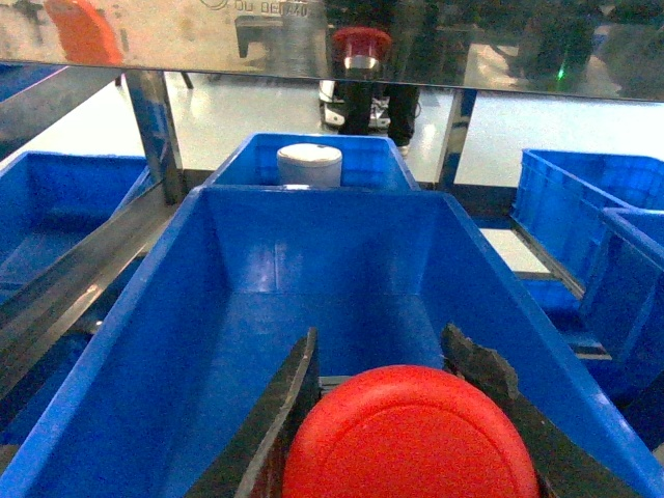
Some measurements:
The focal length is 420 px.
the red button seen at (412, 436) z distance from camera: 6.4 centimetres.
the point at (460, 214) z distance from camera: 53.0 centimetres.
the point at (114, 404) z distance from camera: 29.7 centimetres.
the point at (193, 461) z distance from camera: 40.1 centimetres.
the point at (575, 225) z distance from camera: 76.9 centimetres.
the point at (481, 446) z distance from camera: 7.0 centimetres.
